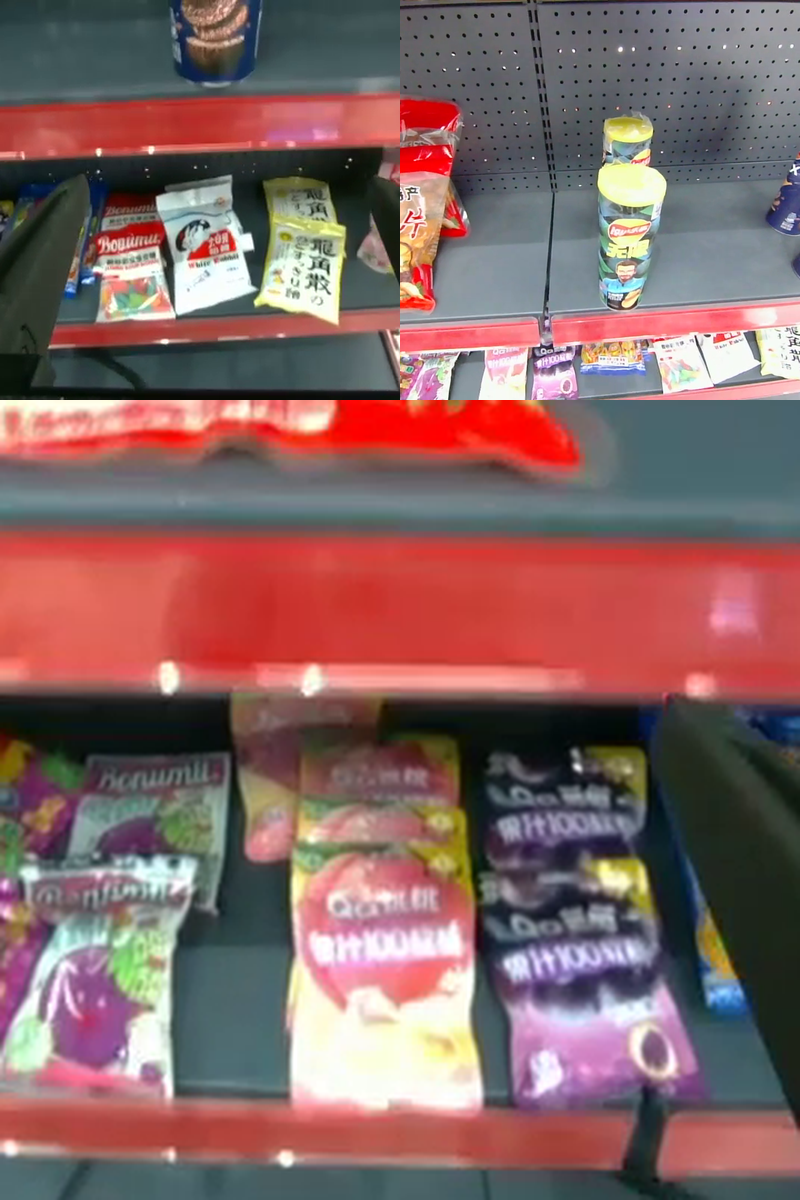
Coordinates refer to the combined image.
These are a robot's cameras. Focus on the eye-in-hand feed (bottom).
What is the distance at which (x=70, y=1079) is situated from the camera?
0.546 metres

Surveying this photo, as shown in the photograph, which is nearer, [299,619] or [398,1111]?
[299,619]

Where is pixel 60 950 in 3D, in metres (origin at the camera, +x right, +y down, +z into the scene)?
(-0.203, 0.092, 0.572)

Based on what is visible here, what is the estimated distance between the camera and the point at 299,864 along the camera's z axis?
626 millimetres

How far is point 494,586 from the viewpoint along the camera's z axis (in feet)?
0.823

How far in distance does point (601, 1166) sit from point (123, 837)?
35.3 centimetres

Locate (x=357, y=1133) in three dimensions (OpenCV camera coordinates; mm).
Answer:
(-27, 194, 587)

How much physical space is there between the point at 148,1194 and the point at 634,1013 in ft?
1.660

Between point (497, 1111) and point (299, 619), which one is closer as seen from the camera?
point (299, 619)

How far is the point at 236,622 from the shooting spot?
24.6 centimetres

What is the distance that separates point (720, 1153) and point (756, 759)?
56.8 cm

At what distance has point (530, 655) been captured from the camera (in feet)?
0.851

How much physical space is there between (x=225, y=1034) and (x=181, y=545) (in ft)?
1.353

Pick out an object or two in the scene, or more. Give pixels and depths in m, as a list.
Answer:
- candy packets (359,933): 0.610 m

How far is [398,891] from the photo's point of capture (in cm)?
62.4

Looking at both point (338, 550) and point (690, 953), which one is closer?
point (338, 550)

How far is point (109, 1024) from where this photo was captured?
1.836ft

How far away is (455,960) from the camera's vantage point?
61.6 centimetres
